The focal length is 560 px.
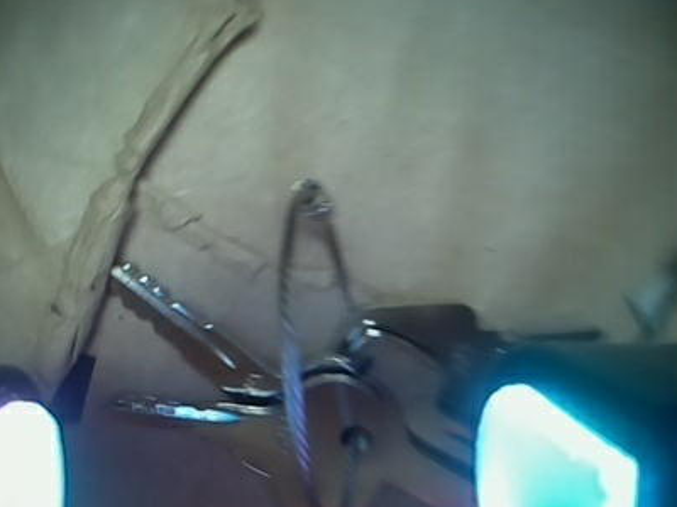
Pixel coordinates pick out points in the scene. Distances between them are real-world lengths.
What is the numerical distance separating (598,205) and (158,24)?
0.288 feet

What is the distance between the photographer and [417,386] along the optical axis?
0.347 feet

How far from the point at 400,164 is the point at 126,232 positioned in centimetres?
5.1

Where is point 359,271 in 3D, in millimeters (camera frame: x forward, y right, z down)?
(104, 4, 3)

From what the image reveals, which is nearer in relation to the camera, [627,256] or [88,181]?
[88,181]

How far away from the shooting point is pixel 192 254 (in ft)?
0.320

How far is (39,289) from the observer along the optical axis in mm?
91

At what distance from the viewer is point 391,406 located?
105mm

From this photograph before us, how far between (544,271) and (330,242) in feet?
0.133

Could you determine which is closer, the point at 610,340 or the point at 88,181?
the point at 88,181

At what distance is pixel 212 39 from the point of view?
9.4 centimetres

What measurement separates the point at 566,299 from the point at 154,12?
0.303 ft

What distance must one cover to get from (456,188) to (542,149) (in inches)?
0.70

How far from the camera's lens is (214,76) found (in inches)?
3.77

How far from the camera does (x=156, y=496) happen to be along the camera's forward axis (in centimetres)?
10.1

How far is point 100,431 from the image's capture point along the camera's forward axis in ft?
0.320

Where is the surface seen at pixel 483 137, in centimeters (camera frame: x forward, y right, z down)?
(10.6, 2.7, -2.1)

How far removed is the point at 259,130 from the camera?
0.324 feet

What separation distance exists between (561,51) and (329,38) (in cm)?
4.4

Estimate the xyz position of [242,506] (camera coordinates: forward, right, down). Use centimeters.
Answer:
(10.4, -1.7, 4.7)
